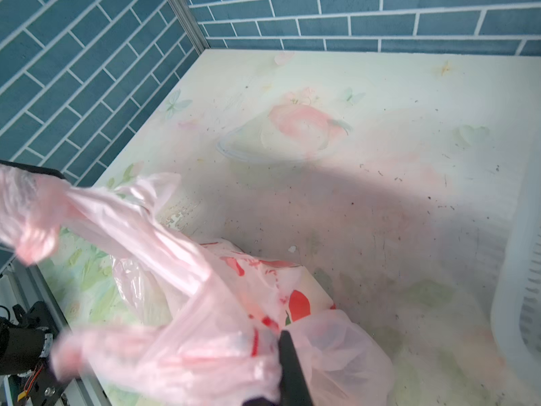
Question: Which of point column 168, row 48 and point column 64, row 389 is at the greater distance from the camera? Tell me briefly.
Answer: My answer is point column 168, row 48.

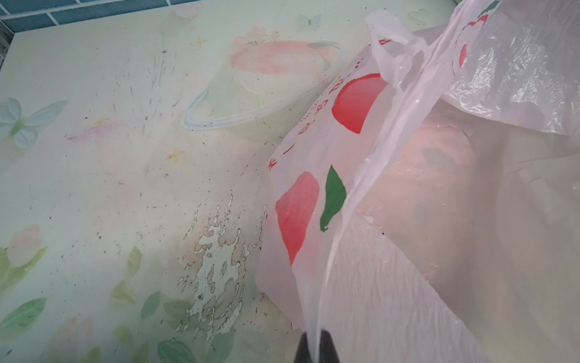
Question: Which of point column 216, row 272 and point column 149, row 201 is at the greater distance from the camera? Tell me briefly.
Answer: My answer is point column 149, row 201.

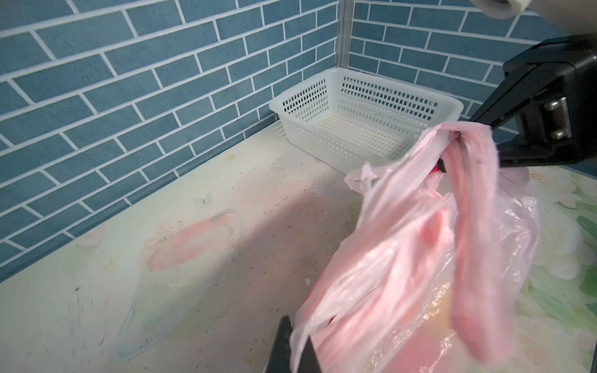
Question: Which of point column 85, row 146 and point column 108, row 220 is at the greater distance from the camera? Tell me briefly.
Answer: My answer is point column 108, row 220.

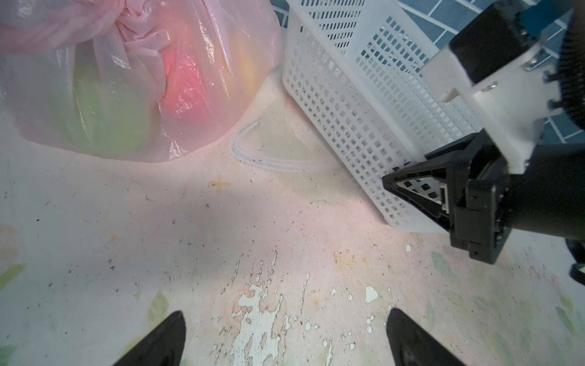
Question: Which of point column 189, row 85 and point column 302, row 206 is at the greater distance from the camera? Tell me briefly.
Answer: My answer is point column 302, row 206.

